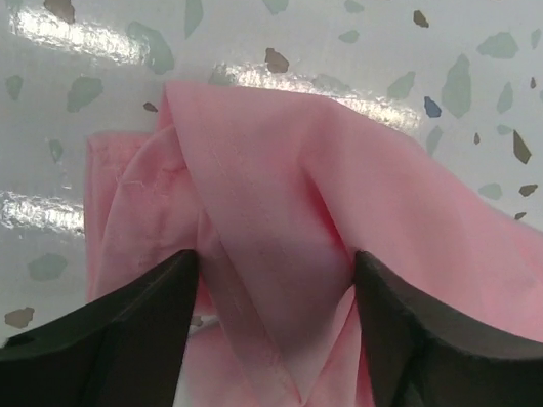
The spot at (365, 231) has a depth from the camera of 5.6 inches.
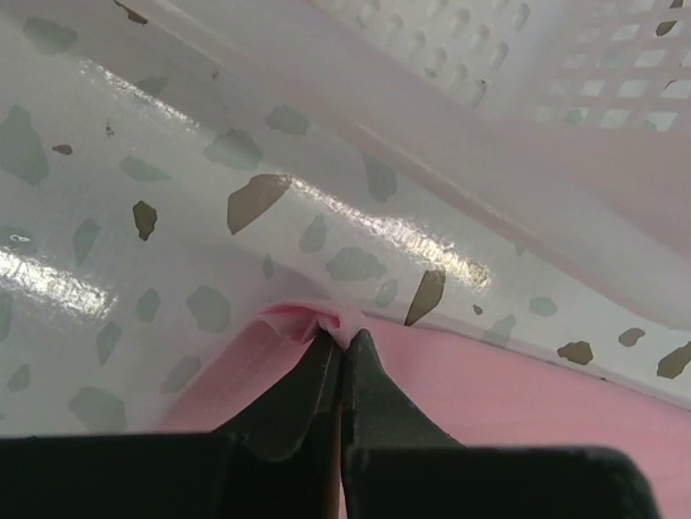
The spot at (250, 270) has a depth from the camera of 6.8 inches.
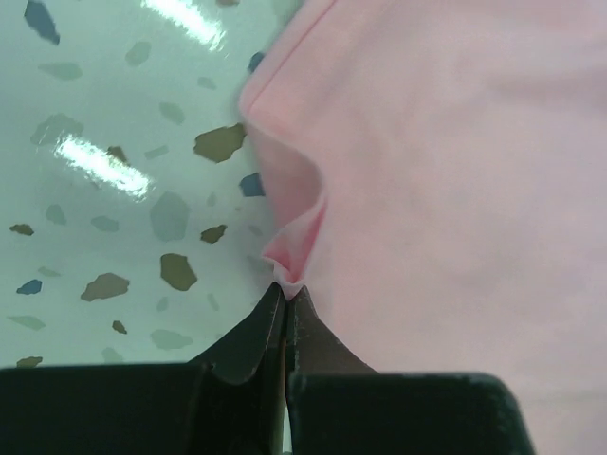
The spot at (254, 234) has a depth from the camera of 7.2 inches.
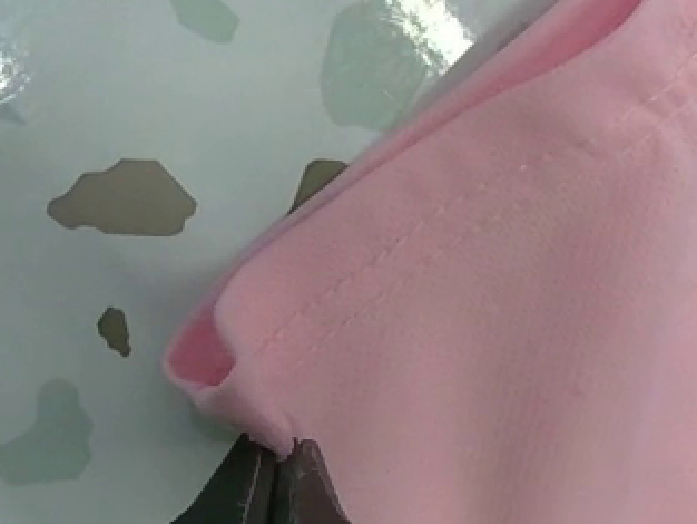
The spot at (194, 32) has a depth from the camera of 5.3 inches.
